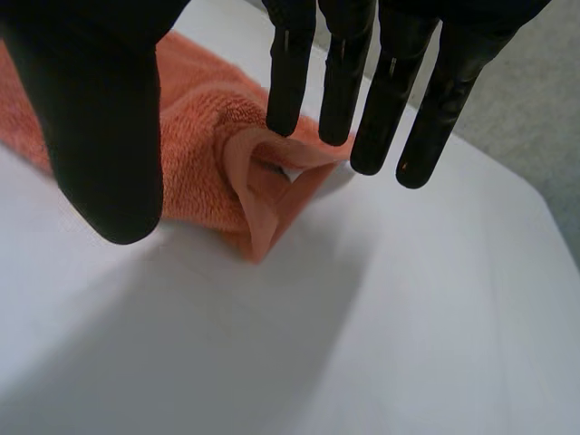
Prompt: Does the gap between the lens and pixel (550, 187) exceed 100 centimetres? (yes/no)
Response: no

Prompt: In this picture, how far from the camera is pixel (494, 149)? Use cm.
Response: 58.1 centimetres, roughly.

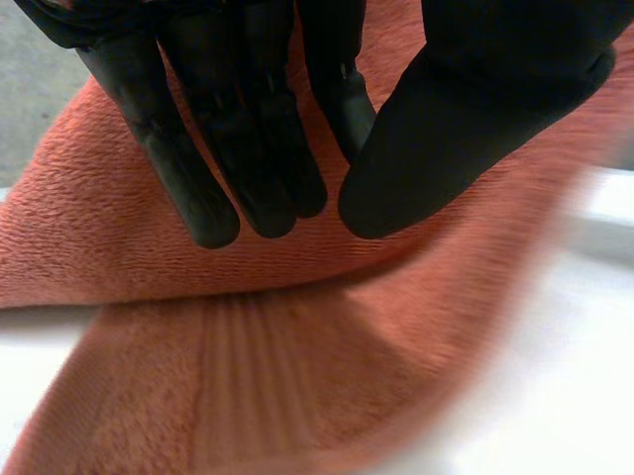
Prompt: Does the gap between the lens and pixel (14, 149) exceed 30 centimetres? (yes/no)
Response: yes

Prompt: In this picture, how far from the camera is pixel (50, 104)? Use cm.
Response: 55.7 centimetres, roughly.

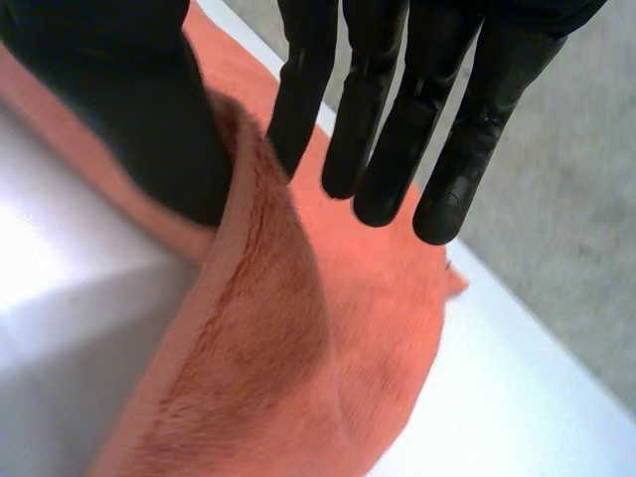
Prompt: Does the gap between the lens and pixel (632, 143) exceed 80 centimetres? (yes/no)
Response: no

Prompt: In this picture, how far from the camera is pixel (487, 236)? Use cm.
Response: 55.9 centimetres, roughly.

